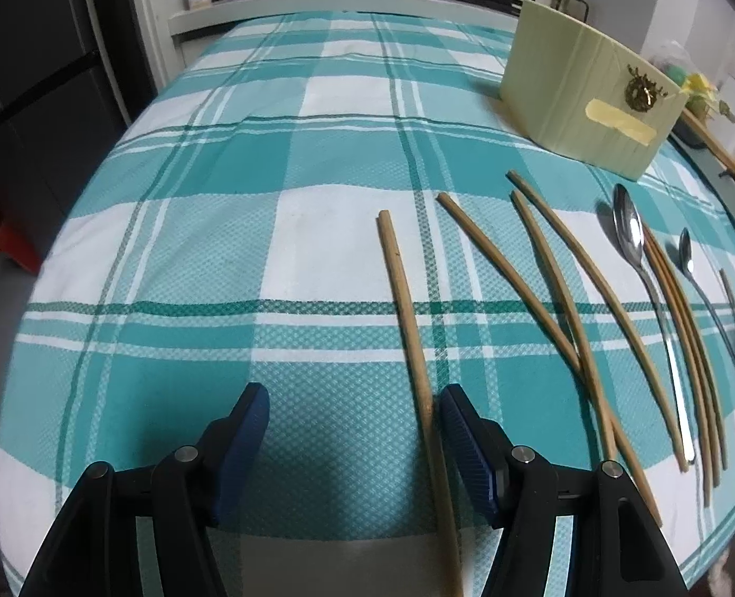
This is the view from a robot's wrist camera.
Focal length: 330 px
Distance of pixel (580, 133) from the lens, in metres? Along the camera's viewing axis, pixel (580, 133) is 0.208 metres out.
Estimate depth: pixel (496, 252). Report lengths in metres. The camera sees pixel (496, 252) at a depth of 0.160 metres.
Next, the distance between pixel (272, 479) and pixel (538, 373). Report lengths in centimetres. The segment joining pixel (272, 479) and pixel (538, 373) has a length of 12.0 centimetres.
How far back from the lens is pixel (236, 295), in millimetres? Relative to the camera, pixel (236, 295) sits at a depth of 140 millimetres.
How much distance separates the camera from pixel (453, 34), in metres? The distance from the camera to pixel (453, 34) is 0.425 metres.
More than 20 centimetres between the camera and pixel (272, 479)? No.
